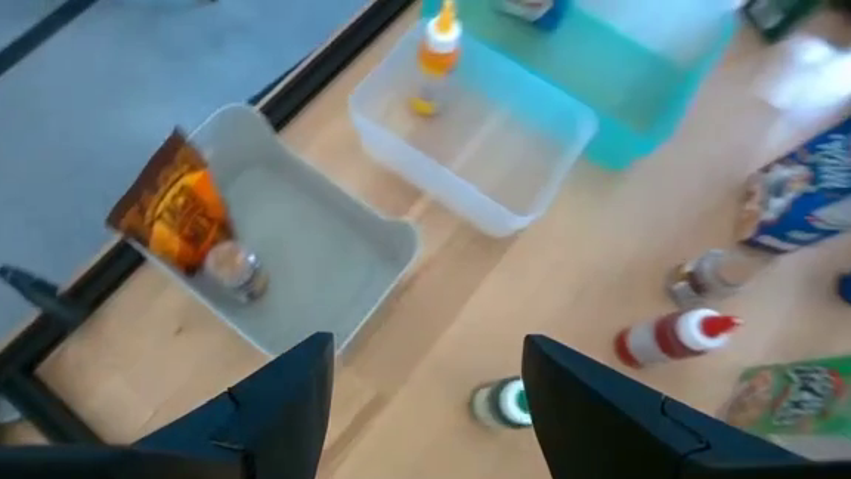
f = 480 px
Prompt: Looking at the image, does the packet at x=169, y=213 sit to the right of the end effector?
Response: no

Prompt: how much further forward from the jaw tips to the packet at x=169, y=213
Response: 237 millimetres

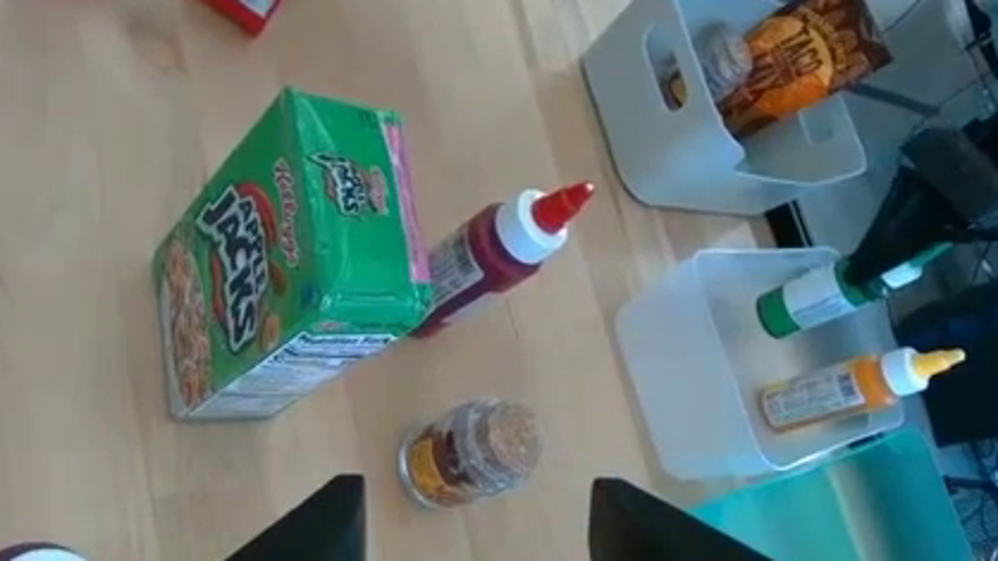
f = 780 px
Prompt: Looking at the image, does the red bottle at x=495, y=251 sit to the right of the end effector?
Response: yes

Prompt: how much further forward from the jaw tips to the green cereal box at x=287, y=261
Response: 129 millimetres

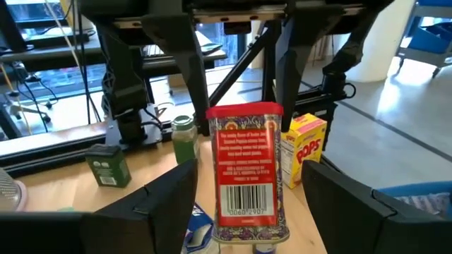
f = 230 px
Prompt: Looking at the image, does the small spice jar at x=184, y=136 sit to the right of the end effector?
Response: no

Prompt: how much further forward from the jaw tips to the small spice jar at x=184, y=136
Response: 310 millimetres

